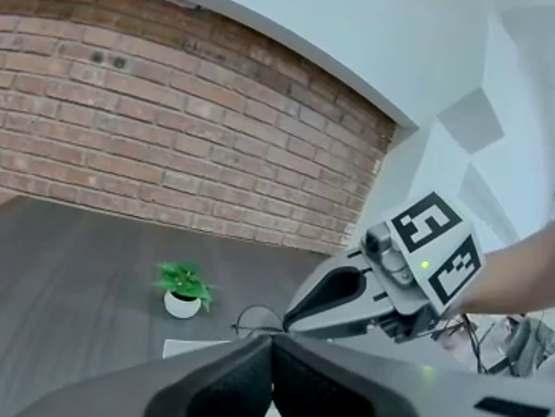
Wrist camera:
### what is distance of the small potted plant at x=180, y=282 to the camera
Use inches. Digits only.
14.4

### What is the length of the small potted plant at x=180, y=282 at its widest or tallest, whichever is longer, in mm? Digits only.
98

